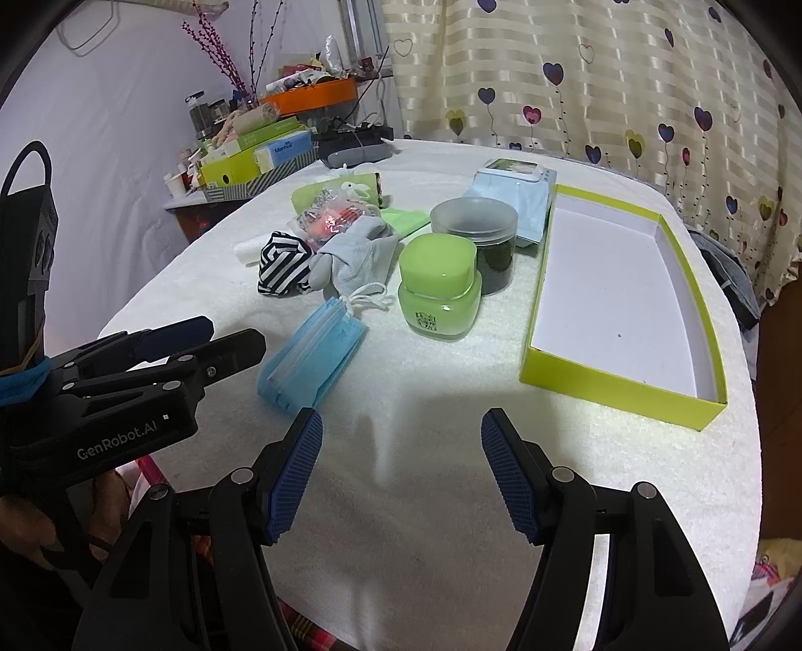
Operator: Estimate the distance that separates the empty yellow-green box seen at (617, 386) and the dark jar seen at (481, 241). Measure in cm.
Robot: 13
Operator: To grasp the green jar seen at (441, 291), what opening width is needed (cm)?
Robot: 5
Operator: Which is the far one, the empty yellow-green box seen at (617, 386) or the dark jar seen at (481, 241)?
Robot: dark jar
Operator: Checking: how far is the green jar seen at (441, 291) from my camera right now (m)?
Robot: 0.18
